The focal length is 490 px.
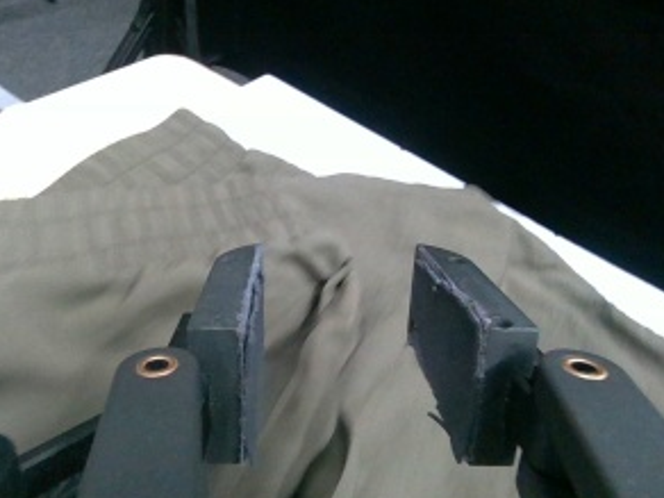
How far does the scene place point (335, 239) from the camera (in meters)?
0.24

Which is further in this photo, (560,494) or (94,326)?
(94,326)

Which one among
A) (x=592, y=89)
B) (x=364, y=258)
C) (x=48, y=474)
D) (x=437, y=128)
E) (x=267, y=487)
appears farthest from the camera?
(x=437, y=128)

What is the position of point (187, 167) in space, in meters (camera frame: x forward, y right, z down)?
(0.264, -0.079, -0.045)

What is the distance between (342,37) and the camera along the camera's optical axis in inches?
36.93

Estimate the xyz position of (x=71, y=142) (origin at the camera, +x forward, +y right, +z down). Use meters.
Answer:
(0.311, -0.171, -0.070)

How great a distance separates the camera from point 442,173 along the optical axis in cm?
36.8

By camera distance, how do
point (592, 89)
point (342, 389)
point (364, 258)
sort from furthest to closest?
point (592, 89)
point (364, 258)
point (342, 389)

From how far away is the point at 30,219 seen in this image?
200mm

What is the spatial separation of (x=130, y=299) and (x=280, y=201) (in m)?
0.10

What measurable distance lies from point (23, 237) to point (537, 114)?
2.571ft

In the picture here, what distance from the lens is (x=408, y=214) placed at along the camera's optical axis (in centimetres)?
27.6

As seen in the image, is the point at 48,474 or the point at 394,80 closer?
the point at 48,474

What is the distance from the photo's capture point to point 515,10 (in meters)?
0.74

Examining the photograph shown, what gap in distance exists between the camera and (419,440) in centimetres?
21.5

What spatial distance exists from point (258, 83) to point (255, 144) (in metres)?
0.08

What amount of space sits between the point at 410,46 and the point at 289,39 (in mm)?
277

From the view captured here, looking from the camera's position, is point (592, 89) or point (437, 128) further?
point (437, 128)

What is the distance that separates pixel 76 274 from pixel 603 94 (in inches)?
30.27

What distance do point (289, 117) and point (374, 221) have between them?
13.7 cm

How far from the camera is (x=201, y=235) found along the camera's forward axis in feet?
0.76

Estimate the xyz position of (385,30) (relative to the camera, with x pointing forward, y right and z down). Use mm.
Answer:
(879, 92, -385)

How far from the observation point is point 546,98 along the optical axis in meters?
0.78
